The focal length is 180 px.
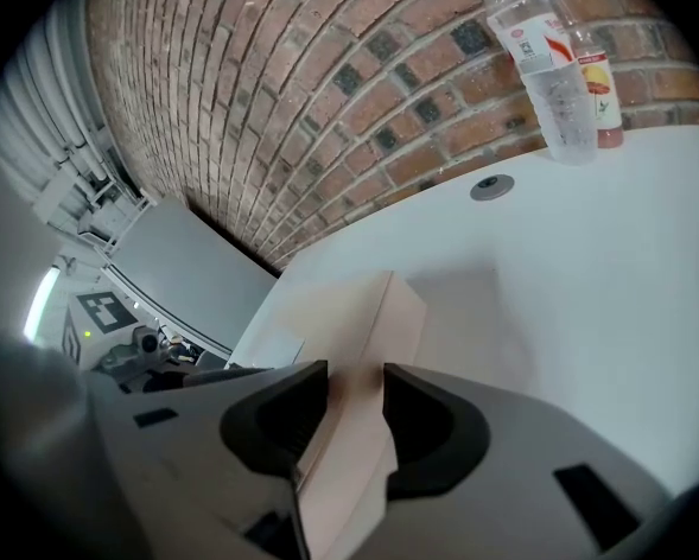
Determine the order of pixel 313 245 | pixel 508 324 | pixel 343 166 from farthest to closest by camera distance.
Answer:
1. pixel 313 245
2. pixel 343 166
3. pixel 508 324

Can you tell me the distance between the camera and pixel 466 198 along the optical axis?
200 mm

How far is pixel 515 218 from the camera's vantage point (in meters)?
0.13

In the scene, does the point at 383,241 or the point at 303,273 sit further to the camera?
the point at 303,273

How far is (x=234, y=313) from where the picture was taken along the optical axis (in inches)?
35.02

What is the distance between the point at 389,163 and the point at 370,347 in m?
0.33

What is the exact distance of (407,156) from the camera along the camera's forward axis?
0.879 ft

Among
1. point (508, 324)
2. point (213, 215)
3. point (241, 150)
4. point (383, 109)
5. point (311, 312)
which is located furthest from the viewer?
point (213, 215)

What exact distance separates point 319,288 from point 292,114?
365mm

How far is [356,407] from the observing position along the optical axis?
98 millimetres

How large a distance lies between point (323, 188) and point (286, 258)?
0.57 meters

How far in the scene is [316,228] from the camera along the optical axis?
57.6 centimetres

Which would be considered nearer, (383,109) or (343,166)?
(383,109)

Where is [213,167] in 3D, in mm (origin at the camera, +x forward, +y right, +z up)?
(502, -508, 410)

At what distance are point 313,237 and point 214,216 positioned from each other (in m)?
0.74

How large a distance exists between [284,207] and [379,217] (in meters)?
0.35

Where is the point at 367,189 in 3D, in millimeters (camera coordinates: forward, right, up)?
(368, 39, 201)

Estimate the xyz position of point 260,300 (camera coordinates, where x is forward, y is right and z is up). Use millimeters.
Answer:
(989, -522, -123)

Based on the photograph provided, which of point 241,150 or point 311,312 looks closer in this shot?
point 311,312

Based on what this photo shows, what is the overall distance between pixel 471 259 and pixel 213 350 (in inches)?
44.76

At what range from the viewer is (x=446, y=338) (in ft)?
0.43

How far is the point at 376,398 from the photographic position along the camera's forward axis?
0.345 feet

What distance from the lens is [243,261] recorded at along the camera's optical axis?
3.109ft
